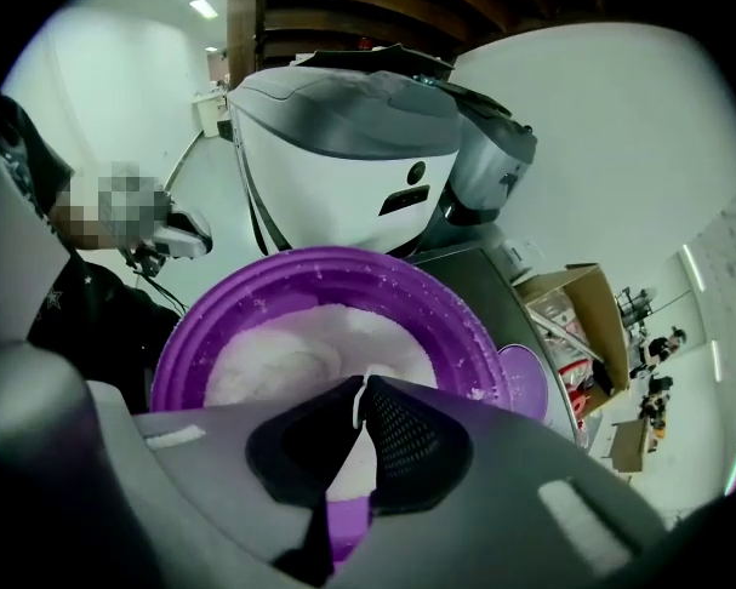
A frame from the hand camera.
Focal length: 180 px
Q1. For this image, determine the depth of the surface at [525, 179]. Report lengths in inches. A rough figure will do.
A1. ~26 in

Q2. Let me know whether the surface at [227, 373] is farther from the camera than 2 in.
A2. yep

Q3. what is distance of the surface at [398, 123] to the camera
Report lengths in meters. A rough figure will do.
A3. ~0.22 m

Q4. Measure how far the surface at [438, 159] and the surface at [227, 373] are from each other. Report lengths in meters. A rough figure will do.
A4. ~0.48 m

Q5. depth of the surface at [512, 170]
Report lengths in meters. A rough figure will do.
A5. ~0.58 m

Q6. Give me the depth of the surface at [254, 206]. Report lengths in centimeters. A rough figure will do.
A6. ~45 cm

